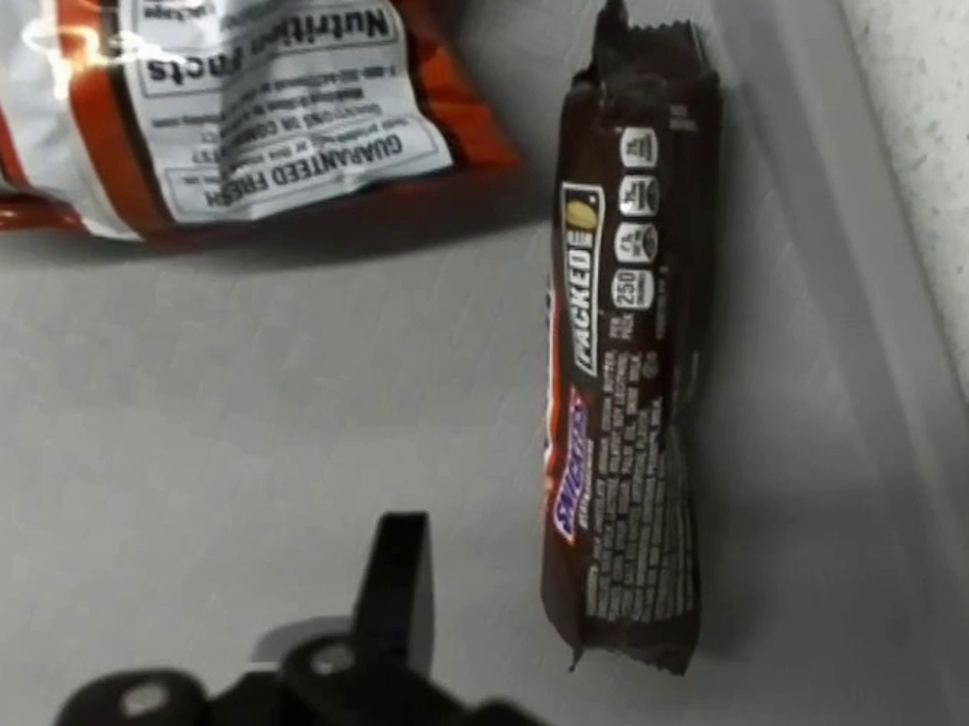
Prompt: Would tapping the dark brown candy bar from the right move it closer to the middle of the image?
A. yes
B. no
Response: A

Prompt: Laying a cloth over one half of the frame, right or left, which half leaves the dark brown candy bar uncovered?
A. left
B. right
Response: A

